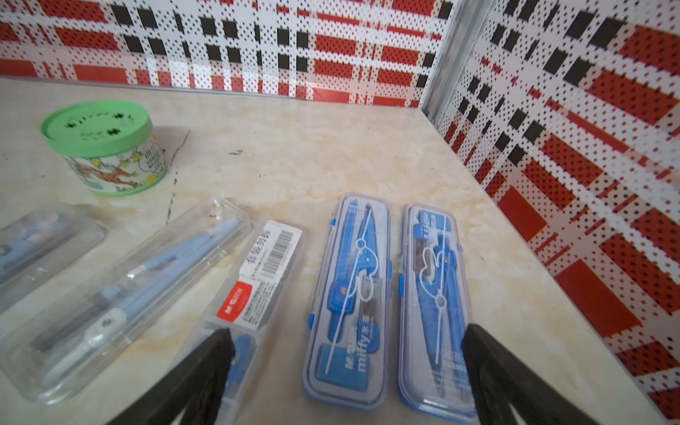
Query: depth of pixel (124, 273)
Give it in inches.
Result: Maybe 6.6 in.
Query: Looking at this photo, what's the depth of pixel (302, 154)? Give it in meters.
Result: Estimated at 0.304 m.
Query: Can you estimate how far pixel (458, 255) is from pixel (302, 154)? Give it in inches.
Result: About 8.2 in, straight-line.
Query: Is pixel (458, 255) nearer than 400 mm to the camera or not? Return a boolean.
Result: true
